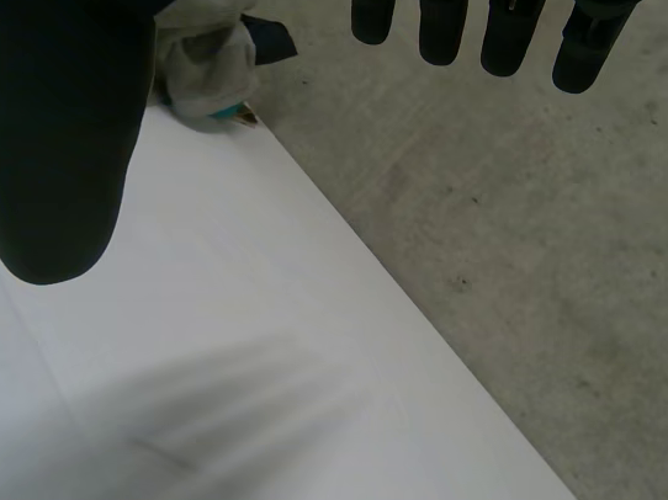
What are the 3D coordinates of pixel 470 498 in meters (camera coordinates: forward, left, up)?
(0.430, -0.121, -0.221)

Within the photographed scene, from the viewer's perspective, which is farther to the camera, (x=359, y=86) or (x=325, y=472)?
(x=359, y=86)

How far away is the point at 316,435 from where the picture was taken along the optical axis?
0.35 meters

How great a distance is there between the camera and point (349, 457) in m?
0.35

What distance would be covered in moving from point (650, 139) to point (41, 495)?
679mm

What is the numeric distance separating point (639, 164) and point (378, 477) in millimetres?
498

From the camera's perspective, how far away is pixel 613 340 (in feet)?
1.98

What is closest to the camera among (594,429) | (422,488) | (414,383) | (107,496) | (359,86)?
(107,496)

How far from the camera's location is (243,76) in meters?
0.61

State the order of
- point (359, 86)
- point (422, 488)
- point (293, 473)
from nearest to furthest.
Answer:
point (293, 473) → point (422, 488) → point (359, 86)

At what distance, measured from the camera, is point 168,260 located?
1.216ft

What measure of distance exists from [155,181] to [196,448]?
0.833ft

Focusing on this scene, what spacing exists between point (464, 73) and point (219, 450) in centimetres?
60.7

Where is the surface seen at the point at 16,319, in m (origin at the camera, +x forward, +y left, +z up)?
(0.251, 0.162, -0.035)

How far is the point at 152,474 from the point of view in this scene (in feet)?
0.79

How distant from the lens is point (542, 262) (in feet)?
2.10

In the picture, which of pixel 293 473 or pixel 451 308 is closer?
pixel 293 473

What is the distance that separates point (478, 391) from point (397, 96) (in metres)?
0.44

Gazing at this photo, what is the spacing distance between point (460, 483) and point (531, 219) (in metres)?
0.36

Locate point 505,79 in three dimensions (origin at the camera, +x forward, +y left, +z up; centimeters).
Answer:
(66.0, -23.9, 23.7)

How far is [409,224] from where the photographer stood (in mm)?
728

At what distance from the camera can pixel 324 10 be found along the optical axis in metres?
0.80

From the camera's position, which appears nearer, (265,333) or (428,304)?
(265,333)
